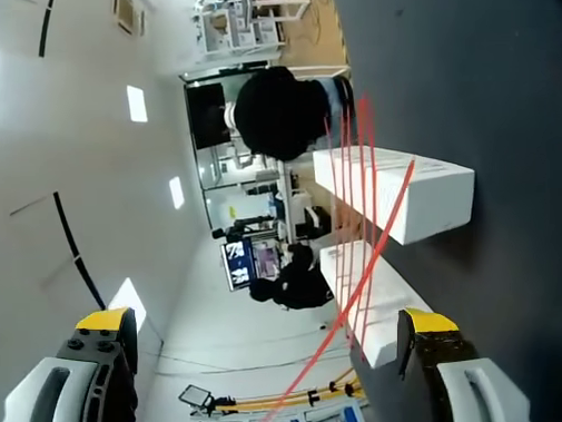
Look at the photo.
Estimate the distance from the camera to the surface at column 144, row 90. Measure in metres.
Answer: 3.16 meters
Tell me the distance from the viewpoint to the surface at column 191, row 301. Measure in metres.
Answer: 3.60 meters
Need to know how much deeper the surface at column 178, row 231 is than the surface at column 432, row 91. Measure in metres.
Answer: 4.17 meters
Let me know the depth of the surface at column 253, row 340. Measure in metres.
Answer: 2.70 meters
